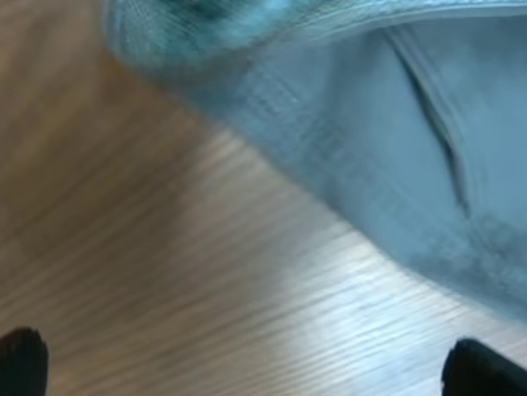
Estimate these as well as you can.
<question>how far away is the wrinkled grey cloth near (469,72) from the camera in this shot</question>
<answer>18.6 cm</answer>
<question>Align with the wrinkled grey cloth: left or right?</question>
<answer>right</answer>
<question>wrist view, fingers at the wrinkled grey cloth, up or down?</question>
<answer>up</answer>
